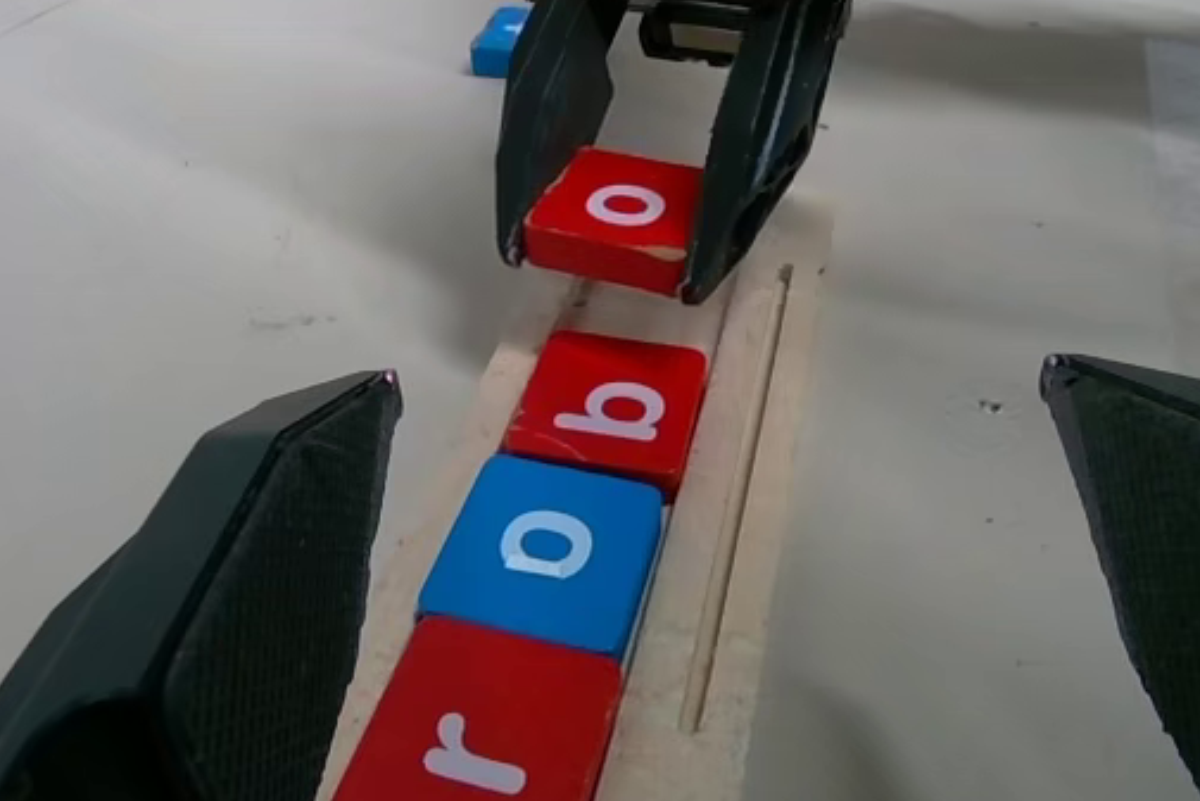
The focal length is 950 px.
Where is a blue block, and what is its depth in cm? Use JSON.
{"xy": [550, 552], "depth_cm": 12.7}
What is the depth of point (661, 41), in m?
0.211
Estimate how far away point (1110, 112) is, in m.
0.252
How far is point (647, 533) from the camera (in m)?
0.130
